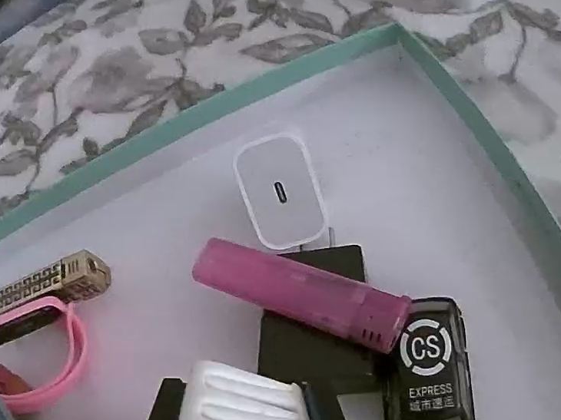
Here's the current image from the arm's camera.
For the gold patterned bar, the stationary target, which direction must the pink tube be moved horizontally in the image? Left
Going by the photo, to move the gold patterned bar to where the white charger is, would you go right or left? Right
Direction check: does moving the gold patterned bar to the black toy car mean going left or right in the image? Right
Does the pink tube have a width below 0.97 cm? No
